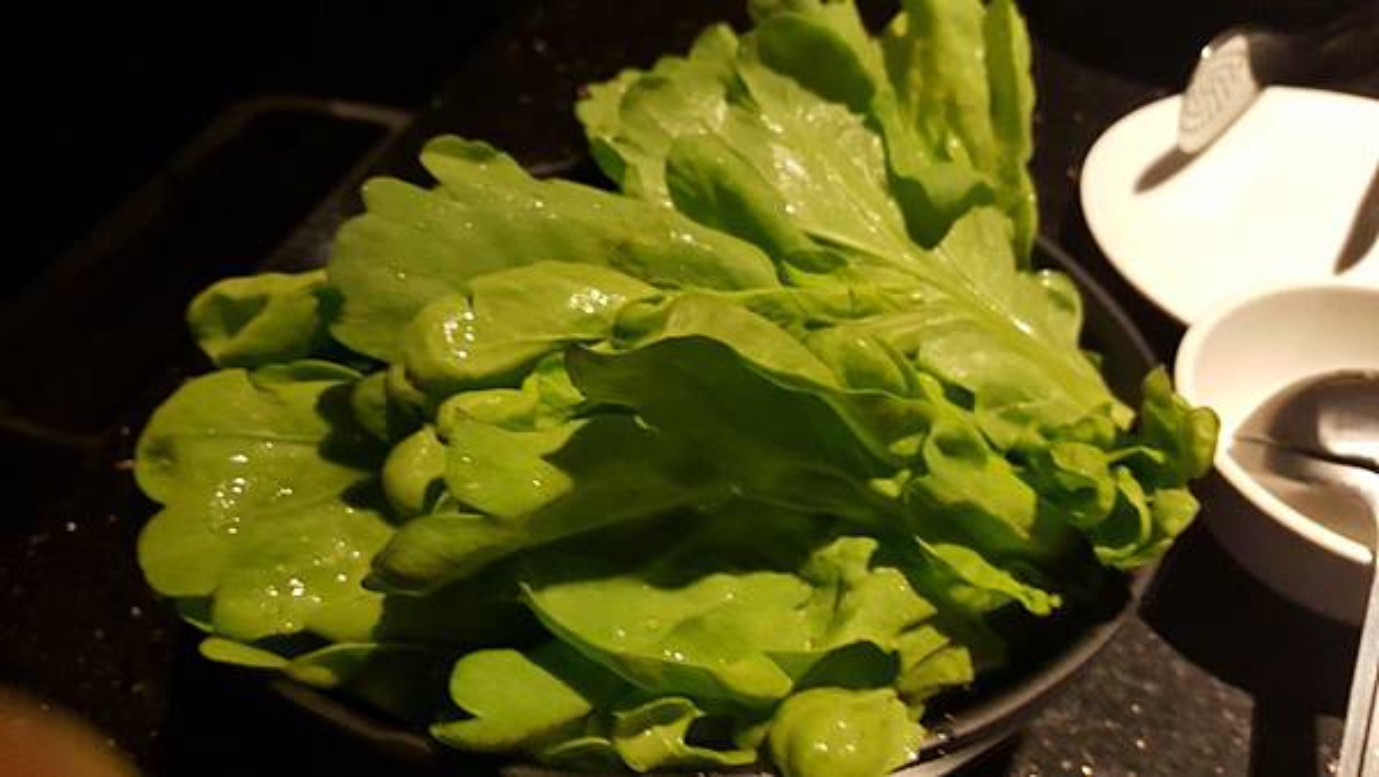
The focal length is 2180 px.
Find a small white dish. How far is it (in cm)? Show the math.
Location: (1235, 198)
Edge pixels: (1090, 228), (1377, 166)
Apparent size = √((1377 - 1090)² + (228 - 166)²) = 294 px
Real size ≈ 10.5 cm
Depth = focal length · real size / apparent size = 2180 · 10.5 / 294 = 77.9 cm
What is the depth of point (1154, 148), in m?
0.790
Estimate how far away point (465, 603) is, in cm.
56.3
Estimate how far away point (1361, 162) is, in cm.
79.5
